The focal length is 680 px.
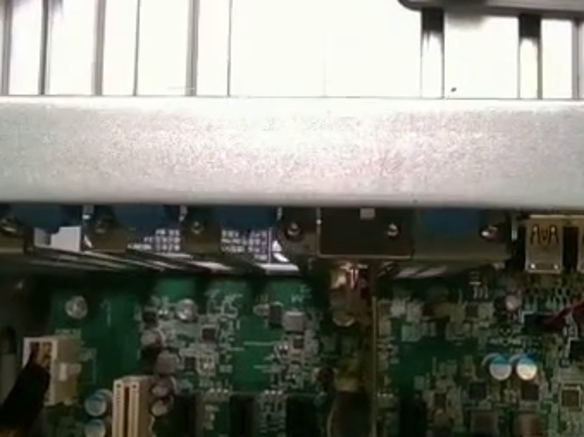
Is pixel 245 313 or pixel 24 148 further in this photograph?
pixel 245 313

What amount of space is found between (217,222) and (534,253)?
5.29 inches

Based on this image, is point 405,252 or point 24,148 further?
point 405,252

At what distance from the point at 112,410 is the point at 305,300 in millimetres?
79

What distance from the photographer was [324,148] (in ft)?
0.33

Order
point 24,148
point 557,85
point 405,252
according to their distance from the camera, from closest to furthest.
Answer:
point 24,148 → point 405,252 → point 557,85

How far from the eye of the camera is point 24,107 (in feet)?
0.34

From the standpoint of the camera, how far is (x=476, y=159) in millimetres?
100

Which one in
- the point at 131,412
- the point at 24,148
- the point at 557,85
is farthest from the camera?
the point at 557,85

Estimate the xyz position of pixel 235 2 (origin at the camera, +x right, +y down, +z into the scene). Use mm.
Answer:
(-23, -88, 283)

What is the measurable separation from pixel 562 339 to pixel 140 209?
0.17 metres

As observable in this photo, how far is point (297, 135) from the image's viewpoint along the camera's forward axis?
102 millimetres

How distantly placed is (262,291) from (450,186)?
15.7 centimetres

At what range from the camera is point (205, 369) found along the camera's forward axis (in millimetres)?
248

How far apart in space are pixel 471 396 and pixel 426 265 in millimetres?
104

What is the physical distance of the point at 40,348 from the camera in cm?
22.9

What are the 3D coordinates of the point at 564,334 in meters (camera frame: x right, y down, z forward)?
(0.099, 0.042, 0.241)

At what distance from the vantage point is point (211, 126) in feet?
0.34

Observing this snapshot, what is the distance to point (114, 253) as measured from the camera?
0.15m

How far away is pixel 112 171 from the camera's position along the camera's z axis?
0.339 ft

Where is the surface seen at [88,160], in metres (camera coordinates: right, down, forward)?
(-0.031, -0.009, 0.104)

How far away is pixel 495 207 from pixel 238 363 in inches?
6.48
